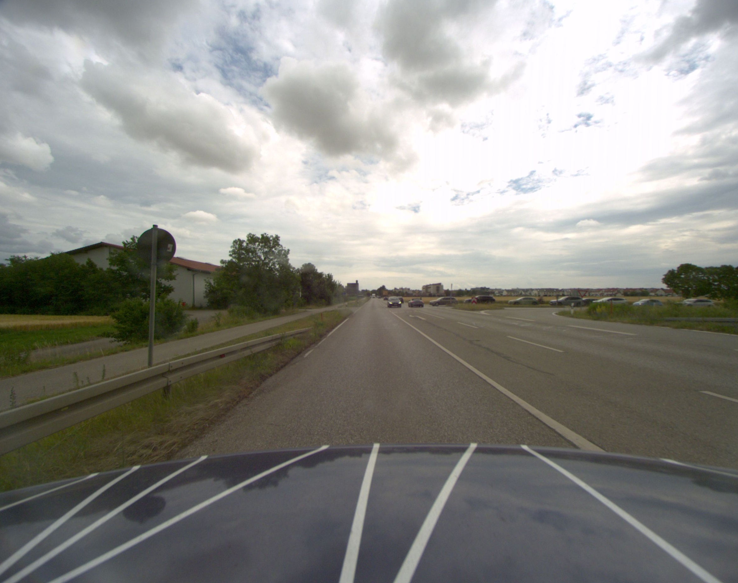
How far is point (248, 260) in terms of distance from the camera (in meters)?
27.8

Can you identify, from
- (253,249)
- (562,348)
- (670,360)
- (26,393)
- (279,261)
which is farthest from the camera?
(279,261)

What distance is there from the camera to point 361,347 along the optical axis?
9.63 meters

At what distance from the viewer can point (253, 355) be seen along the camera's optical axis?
6.57 metres

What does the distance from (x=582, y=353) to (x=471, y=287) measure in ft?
71.6

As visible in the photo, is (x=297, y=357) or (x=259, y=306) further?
(x=259, y=306)

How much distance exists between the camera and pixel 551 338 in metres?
10.1

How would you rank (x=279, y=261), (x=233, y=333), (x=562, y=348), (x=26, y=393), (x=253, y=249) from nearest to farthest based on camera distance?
(x=26, y=393)
(x=562, y=348)
(x=233, y=333)
(x=253, y=249)
(x=279, y=261)

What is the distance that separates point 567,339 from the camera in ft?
31.5

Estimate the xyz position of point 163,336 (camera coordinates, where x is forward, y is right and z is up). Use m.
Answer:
(13.29, -9.32, -2.04)

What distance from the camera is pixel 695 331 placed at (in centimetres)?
1048

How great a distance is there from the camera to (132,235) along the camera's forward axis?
3552 cm

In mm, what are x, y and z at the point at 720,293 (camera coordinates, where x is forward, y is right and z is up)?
(53567, 67905, -400)

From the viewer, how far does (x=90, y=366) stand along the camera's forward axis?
8.42m

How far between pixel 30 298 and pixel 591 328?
48.9 metres

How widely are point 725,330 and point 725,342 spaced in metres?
1.98

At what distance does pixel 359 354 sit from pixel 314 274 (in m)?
46.7

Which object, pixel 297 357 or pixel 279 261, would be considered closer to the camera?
pixel 297 357

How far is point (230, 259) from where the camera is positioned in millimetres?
28194

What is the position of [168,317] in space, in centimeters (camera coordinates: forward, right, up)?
(1327, -908, -121)

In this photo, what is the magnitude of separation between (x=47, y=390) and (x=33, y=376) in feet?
6.42

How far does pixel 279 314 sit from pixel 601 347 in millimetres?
26907

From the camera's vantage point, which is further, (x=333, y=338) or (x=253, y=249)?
(x=253, y=249)
